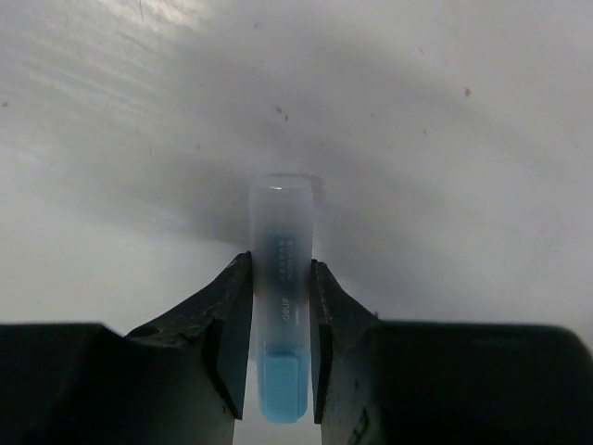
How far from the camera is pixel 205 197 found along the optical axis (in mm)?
147

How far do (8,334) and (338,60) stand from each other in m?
0.129

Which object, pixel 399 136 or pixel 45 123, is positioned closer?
pixel 45 123

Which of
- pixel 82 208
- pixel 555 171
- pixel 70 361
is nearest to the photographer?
pixel 70 361

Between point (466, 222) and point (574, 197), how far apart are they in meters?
0.057

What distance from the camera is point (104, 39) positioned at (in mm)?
118

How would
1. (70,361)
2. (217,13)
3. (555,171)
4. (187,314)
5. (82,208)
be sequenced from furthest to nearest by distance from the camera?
(555,171)
(82,208)
(217,13)
(187,314)
(70,361)

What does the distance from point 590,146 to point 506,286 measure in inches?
3.08

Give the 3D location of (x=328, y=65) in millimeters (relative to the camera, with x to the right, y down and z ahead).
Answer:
(12, -59, 133)

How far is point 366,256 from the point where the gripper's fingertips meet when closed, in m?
0.045

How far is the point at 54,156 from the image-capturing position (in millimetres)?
131

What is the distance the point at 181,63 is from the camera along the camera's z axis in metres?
0.125

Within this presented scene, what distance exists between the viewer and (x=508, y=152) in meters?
0.160

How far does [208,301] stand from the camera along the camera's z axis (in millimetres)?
95

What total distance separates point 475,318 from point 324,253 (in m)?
0.101

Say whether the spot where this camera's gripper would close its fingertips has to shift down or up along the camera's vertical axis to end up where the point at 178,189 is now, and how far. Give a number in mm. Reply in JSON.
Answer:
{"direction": "up", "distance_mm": 31}

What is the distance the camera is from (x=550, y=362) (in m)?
0.031

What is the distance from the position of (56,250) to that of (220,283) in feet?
0.270

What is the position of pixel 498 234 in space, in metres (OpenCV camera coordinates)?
(0.100, 0.004, 0.179)

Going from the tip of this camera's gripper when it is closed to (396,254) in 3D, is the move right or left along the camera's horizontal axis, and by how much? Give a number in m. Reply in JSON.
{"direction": "right", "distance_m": 0.054}

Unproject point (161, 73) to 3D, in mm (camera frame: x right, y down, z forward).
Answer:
(-47, -53, 125)

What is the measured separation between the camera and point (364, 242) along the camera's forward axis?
0.168m

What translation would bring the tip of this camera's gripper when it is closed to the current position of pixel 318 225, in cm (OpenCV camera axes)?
(1.6, -1.7, 1.1)

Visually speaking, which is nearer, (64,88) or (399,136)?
(64,88)

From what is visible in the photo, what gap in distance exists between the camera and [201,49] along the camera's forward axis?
0.124m

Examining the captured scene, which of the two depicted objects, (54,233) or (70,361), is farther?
(54,233)

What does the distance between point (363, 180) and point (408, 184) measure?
0.021 m
